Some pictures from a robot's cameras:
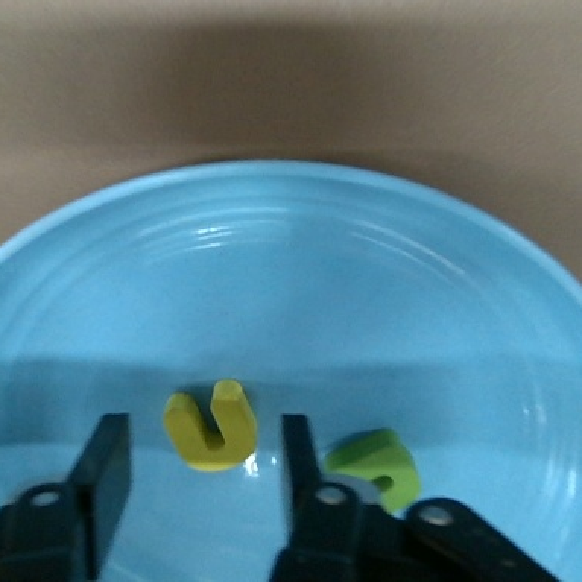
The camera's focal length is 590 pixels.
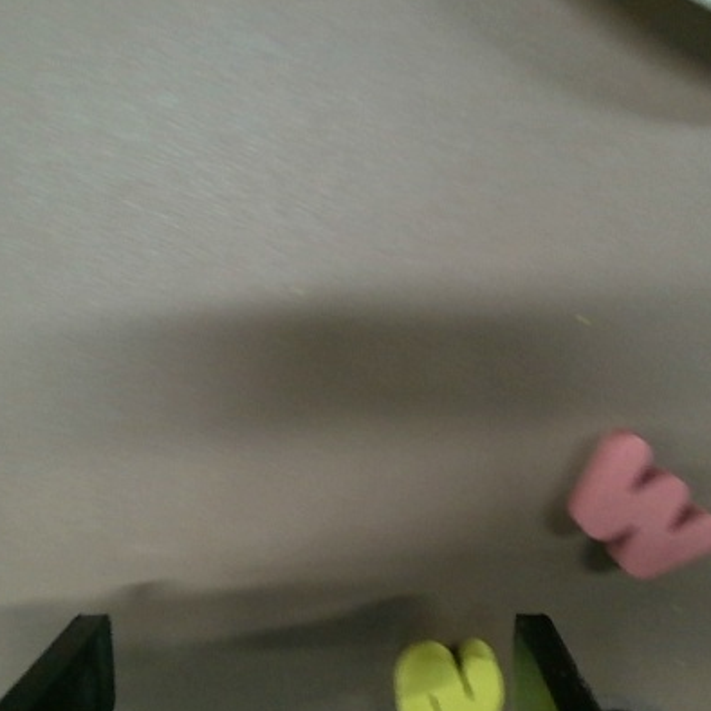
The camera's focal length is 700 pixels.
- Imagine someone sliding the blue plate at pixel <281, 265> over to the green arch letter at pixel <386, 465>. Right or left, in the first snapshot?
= right
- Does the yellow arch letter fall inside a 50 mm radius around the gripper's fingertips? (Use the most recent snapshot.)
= Yes.
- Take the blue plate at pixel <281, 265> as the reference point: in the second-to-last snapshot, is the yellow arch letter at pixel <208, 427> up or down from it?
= down
